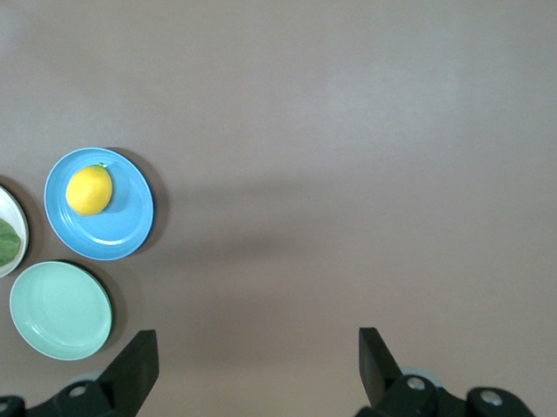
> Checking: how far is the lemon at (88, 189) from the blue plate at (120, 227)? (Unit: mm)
Best guess: 87 mm.
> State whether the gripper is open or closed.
The gripper is open, with its two fingers spread wide apart.
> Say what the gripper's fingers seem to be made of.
They seem to be made of black plastic or metal, with metal screws.
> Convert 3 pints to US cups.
Three US pints equal 6 US cups.
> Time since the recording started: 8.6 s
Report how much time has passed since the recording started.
8.6 s
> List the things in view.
Three plates, a lemon, something leafy green, gripper fingers
